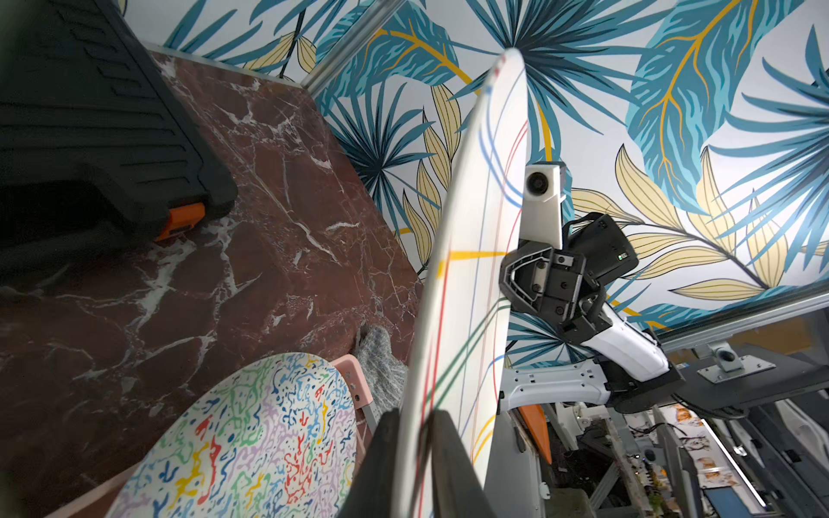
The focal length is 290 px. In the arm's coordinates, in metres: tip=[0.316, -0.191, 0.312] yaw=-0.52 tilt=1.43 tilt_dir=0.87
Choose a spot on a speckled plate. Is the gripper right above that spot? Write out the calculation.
Speckled plate: pixel (257, 452)
Going straight down, the gripper lands at: (414, 422)
Offset right in the picture ≈ 0.066 m, ignoring height (the point only appears left of the landing spot because of the viewpoint)
Offset up in the picture ≈ 0.053 m, ignoring height (the point only appears below the landing spot because of the viewpoint)
Picture right, in the arm's axes = (cos(yaw), sin(yaw)) = (cos(-0.52), sin(-0.52)) = (0.868, -0.497)
Picture up, in the arm's axes = (-sin(yaw), cos(yaw)) = (0.497, 0.868)
Move = offset right × picture right + offset up × picture up = 0.066 × (0.868, -0.497) + 0.053 × (0.497, 0.868) = (0.084, 0.013) m
New position = tip + move = (0.316, -0.191) + (0.084, 0.013) = (0.400, -0.178) m
Distance to move = √(0.084² + 0.013²) = 0.085 m
Lined up (within 0.02 m)? 0.085 ≥ 0.02, so no
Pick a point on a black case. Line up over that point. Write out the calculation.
Black case: pixel (108, 157)
Going straight down, the gripper lands at: (414, 422)
Offset right in the picture ≈ -0.161 m
Offset up in the picture ≈ 0.203 m
Picture right, in the arm's axes = (cos(yaw), sin(yaw)) = (cos(-0.52), sin(-0.52)) = (0.868, -0.497)
Picture up, in the arm's axes = (-sin(yaw), cos(yaw)) = (0.497, 0.868)
Move = offset right × picture right + offset up × picture up = -0.161 × (0.868, -0.497) + 0.203 × (0.497, 0.868) = (-0.039, 0.256) m
New position = tip + move = (0.316, -0.191) + (-0.039, 0.256) = (0.277, 0.065) m
Distance to move = √((-0.039)² + 0.256²) = 0.259 m
Lined up to begin with (within 0.02 m)? 0.259 ≥ 0.02, so no
